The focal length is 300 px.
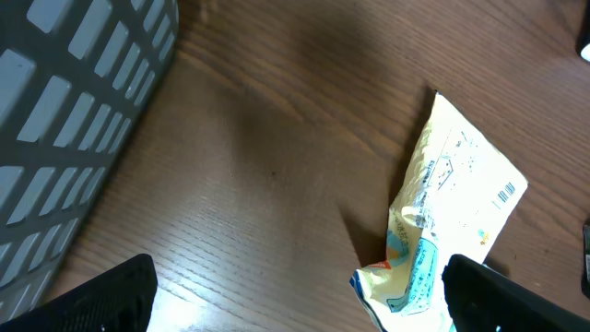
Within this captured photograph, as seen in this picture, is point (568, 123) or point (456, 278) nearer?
point (456, 278)

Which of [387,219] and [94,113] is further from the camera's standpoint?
[387,219]

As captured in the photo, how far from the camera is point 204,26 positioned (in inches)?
10.39

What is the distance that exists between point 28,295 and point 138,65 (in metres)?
0.15

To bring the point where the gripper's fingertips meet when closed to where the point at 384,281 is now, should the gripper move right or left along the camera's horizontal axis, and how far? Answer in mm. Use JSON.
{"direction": "right", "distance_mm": 63}

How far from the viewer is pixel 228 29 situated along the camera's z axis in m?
0.27

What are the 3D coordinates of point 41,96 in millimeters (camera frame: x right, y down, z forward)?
(-93, -25, 108)

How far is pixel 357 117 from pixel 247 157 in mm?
109

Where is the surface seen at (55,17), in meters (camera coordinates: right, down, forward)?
(-0.081, -0.050, 0.099)

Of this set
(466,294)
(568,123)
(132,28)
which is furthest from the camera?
(568,123)

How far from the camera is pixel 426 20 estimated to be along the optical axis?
0.995 ft

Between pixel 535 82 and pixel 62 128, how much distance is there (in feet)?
1.37

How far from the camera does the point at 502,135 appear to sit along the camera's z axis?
311 mm

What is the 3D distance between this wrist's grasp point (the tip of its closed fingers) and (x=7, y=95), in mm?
106

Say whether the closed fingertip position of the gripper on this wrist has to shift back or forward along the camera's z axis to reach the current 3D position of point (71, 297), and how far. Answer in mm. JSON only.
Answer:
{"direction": "back", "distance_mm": 28}

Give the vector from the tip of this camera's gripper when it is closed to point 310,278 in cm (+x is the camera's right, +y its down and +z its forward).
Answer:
(1.2, 6.7, 17.3)

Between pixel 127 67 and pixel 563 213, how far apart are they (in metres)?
0.42

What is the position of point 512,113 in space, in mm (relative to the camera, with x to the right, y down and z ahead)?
(228, -56, 315)

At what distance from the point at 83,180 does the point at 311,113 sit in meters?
0.18

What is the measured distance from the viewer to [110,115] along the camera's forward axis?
0.17m

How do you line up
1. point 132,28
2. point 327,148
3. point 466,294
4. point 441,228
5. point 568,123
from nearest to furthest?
point 466,294, point 132,28, point 441,228, point 327,148, point 568,123

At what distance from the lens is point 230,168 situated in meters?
0.26

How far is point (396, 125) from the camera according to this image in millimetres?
291

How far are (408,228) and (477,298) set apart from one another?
16.9cm

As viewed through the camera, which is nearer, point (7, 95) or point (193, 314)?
point (7, 95)

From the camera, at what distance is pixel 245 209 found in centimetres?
26.1

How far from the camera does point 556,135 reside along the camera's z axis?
1.061ft
